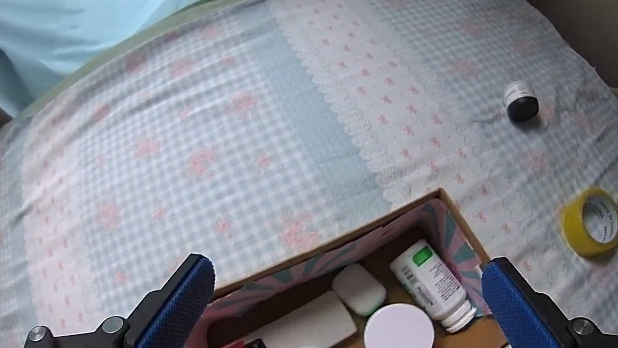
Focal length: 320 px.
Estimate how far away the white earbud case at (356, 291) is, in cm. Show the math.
True size ≈ 4.3 cm
Endpoints: (344, 304), (373, 276)
Size in pixels = √((373 - 344)² + (304 - 276)²) = 40 px
Depth = focal length · true size / size in pixels = 320 · 4.3 / 40 = 34.4 cm
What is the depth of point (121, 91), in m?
0.454
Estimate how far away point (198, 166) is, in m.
0.401
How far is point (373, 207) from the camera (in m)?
0.384
